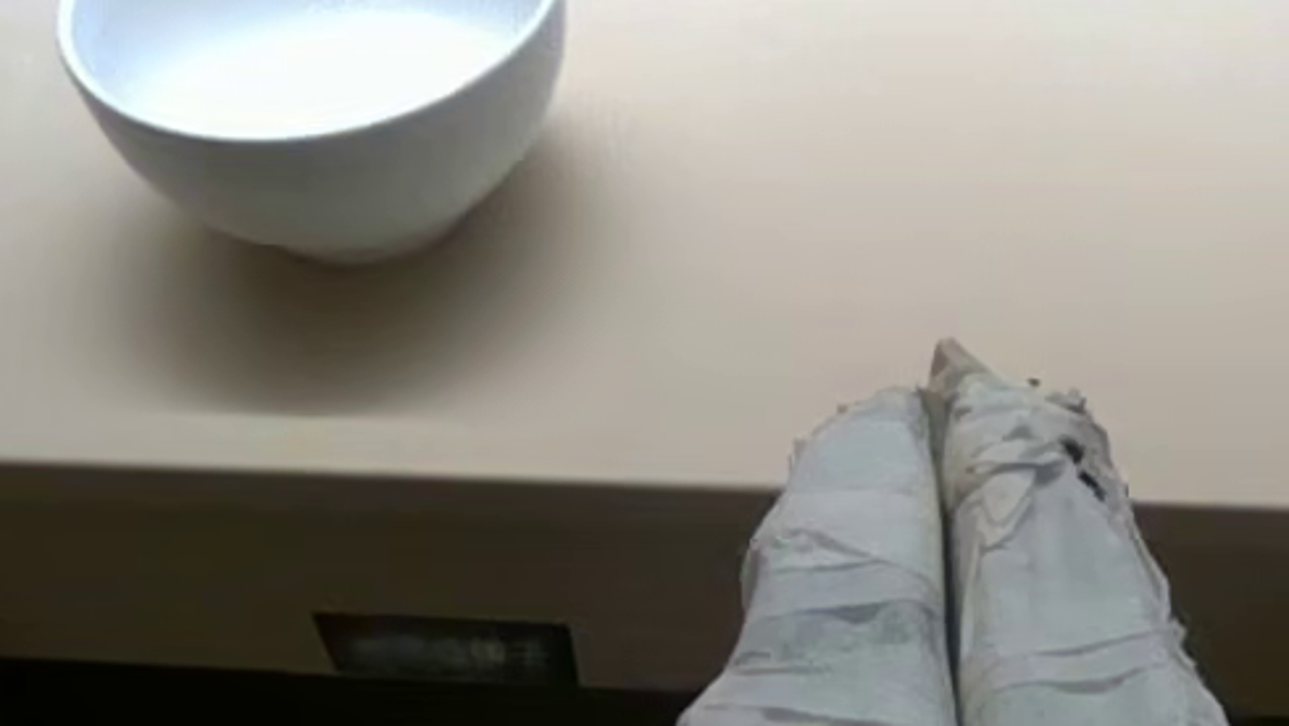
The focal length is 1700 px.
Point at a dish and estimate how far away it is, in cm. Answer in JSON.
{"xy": [306, 14], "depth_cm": 43.9}
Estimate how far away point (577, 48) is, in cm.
47.0
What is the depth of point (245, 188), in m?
0.37
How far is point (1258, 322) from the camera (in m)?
0.40
